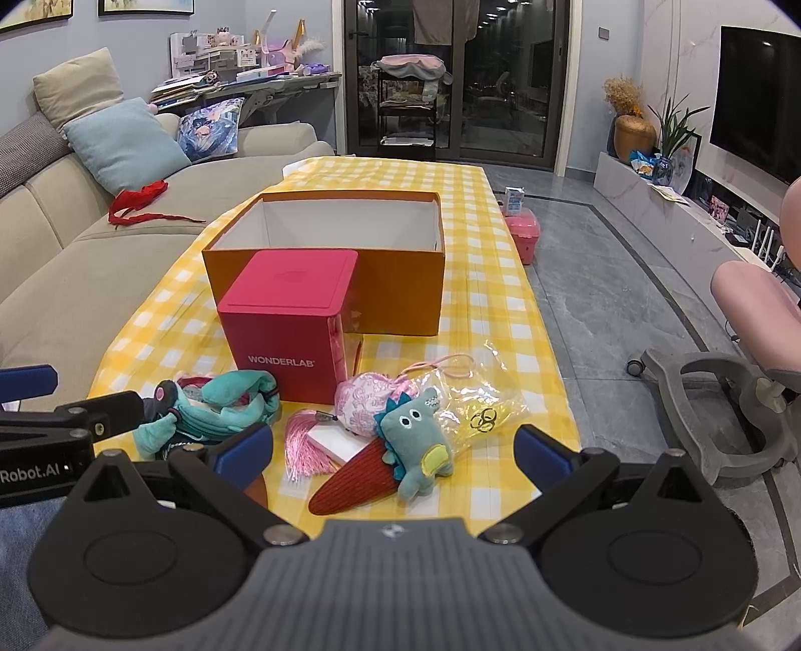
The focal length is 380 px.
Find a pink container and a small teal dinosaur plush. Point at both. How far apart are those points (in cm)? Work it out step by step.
Pink container: at (524, 227), depth ~ 130.2 cm
Small teal dinosaur plush: at (418, 450), depth ~ 29.7 cm
Gap across the image ~ 68.3 cm
Depth gap = 130.2 - 29.7 = 100.5 cm
Total distance = sqrt(gap across the image**2 + depth gap**2) = sqrt(68.3**2 + 100.5**2) = 121.5 cm
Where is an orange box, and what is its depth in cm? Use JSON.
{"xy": [393, 229], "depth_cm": 58.4}
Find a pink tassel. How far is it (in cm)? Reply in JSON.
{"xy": [304, 459], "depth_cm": 32.1}
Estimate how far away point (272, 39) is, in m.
1.95
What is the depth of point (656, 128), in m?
1.69
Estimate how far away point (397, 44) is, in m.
2.13
